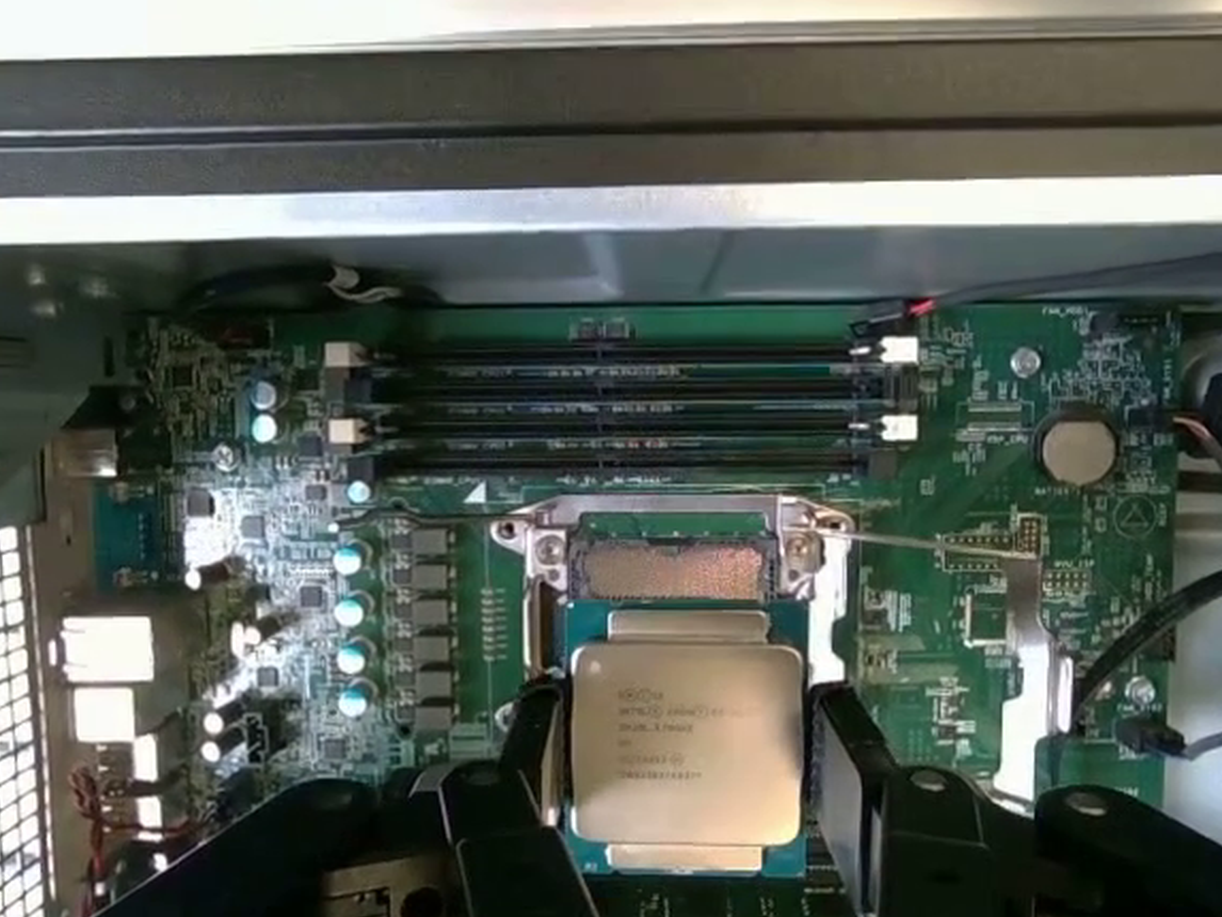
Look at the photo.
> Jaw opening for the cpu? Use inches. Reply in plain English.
1.5 inches, roughly.
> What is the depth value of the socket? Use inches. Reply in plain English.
The depth is 9.4 inches.
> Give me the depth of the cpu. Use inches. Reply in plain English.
Around 5.6 inches.
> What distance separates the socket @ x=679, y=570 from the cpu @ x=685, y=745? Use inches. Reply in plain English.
The distance is about 3.9 inches.
